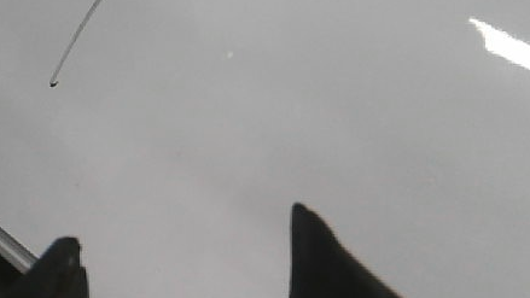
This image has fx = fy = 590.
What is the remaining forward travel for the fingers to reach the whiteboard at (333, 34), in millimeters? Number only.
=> 241
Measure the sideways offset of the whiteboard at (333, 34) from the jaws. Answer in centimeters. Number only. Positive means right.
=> 8.4
